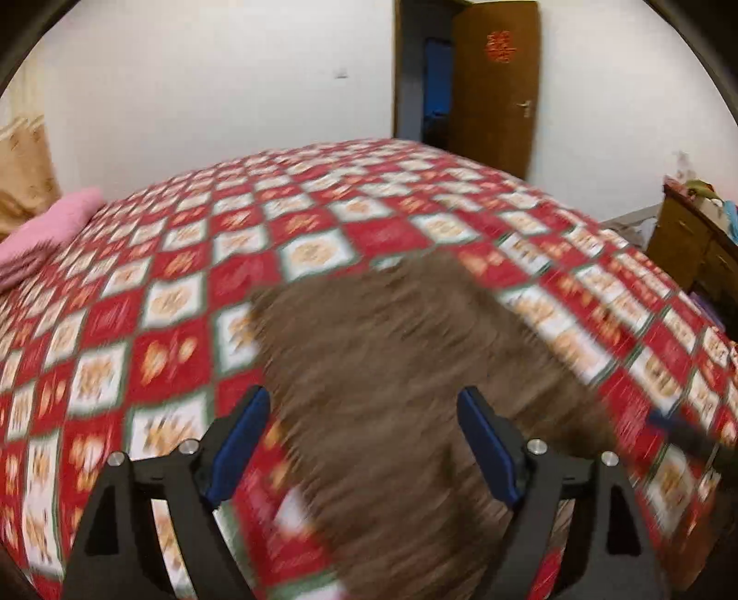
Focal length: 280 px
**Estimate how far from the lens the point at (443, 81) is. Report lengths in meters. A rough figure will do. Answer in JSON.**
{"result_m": 2.9}

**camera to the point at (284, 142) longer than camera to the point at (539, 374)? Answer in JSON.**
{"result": true}

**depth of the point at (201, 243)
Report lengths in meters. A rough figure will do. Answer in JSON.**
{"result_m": 0.4}

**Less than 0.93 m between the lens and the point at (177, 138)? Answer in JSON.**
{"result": false}

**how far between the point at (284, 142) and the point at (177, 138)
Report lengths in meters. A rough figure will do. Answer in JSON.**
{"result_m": 0.8}

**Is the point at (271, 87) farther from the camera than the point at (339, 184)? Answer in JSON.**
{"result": true}

